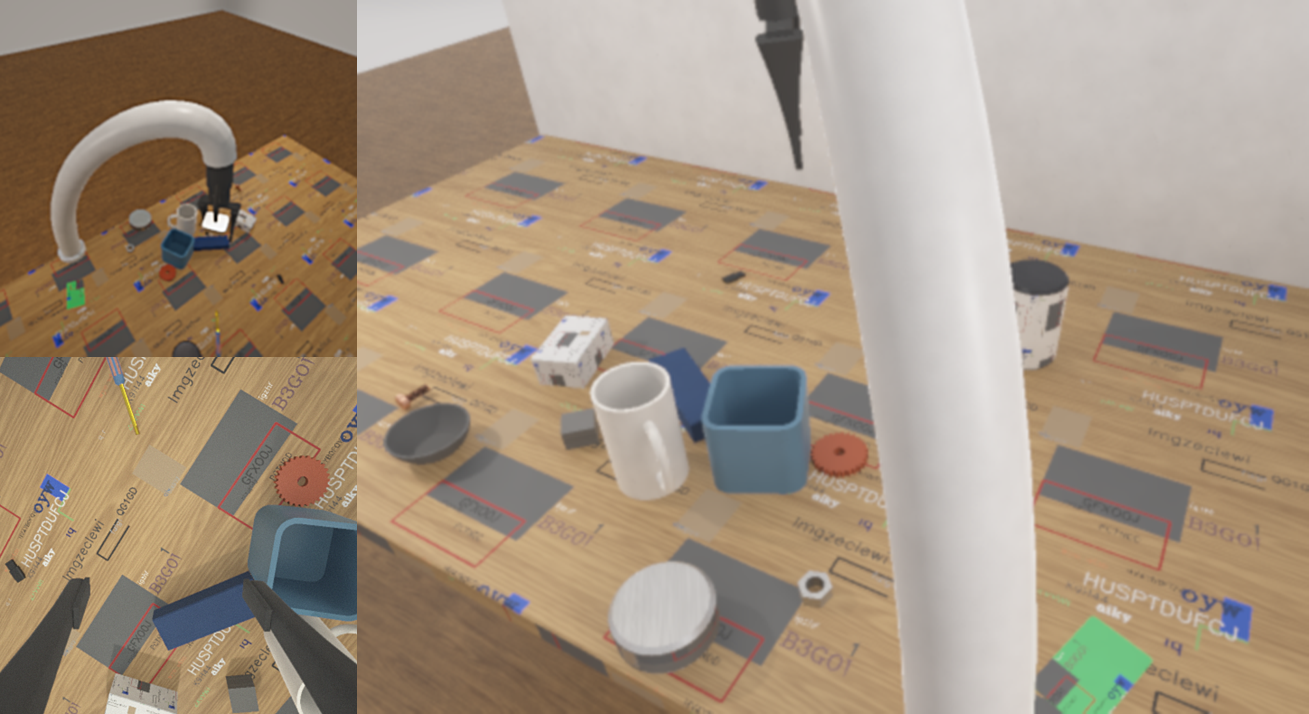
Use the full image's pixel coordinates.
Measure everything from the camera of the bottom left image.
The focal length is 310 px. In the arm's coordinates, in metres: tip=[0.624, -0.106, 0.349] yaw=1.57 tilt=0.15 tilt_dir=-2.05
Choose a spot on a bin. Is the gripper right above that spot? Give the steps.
Bin: pixel (316, 560)
Going straight down, the gripper lands at: (177, 497)
Error right in the picture ~ 0.168 m
Error up in the picture ~ -0.072 m
Picture right, in the arm's axes = (cos(yaw), sin(yaw)) = (cos(1.57), sin(1.57)) = (0.001, 1.000)
Picture up, in the arm's axes = (-sin(yaw), cos(yaw)) = (-1.000, 0.001)
Move = error right * picture right + error up * picture up = 0.168 * (0.001, 1.000) + (-0.072) * (-1.000, 0.001) = (0.072, 0.168) m
Goal = tip + move = (0.624, -0.106) + (0.072, 0.168) = (0.696, 0.062) m
Length of the move = sqrt(0.072**2 + 0.168**2) = 0.183 m
Lined up (within 0.02 m)? 0.183 >= 0.02, so no
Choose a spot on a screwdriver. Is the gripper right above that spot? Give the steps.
Screwdriver: pixel (117, 372)
Going straight down, the gripper lands at: (177, 497)
Error right in the picture ~ -0.073 m
Error up in the picture ~ 0.147 m
Picture right, in the arm's axes = (cos(yaw), sin(yaw)) = (cos(1.57), sin(1.57)) = (0.001, 1.000)
Picture up, in the arm's axes = (-sin(yaw), cos(yaw)) = (-1.000, 0.001)
Move = error right * picture right + error up * picture up = -0.073 * (0.001, 1.000) + 0.147 * (-1.000, 0.001) = (-0.147, -0.073) m
Goal = tip + move = (0.624, -0.106) + (-0.147, -0.073) = (0.477, -0.179) m
Length of the move = sqrt((-0.147)**2 + (-0.073)**2) = 0.164 m
Lined up (within 0.02 m)? 0.164 >= 0.02, so no
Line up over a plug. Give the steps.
Plug: pixel (15, 570)
Going straight down, the gripper lands at: (177, 497)
Error right in the picture ~ -0.216 m
Error up in the picture ~ -0.105 m
Picture right, in the arm's axes = (cos(yaw), sin(yaw)) = (cos(1.57), sin(1.57)) = (0.001, 1.000)
Picture up, in the arm's axes = (-sin(yaw), cos(yaw)) = (-1.000, 0.001)
Move = error right * picture right + error up * picture up = -0.216 * (0.001, 1.000) + (-0.105) * (-1.000, 0.001) = (0.105, -0.216) m
Goal = tip + move = (0.624, -0.106) + (0.105, -0.216) = (0.729, -0.322) m
Length of the move = sqrt(0.105**2 + (-0.216)**2) = 0.240 m
Lined up before the move (within 0.02 m)? 0.240 >= 0.02, so no
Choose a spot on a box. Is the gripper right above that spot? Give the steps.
Box: pixel (139, 702)
Going straight down, the gripper lands at: (177, 497)
Error right in the picture ~ -0.040 m
Error up in the picture ~ -0.257 m
Picture right, in the arm's axes = (cos(yaw), sin(yaw)) = (cos(1.57), sin(1.57)) = (0.001, 1.000)
Picture up, in the arm's axes = (-sin(yaw), cos(yaw)) = (-1.000, 0.001)
Move = error right * picture right + error up * picture up = -0.040 * (0.001, 1.000) + (-0.257) * (-1.000, 0.001) = (0.257, -0.040) m
Goal = tip + move = (0.624, -0.106) + (0.257, -0.040) = (0.881, -0.146) m
Length of the move = sqrt(0.257**2 + (-0.040)**2) = 0.260 m
Lined up (within 0.02 m)? 0.260 >= 0.02, so no
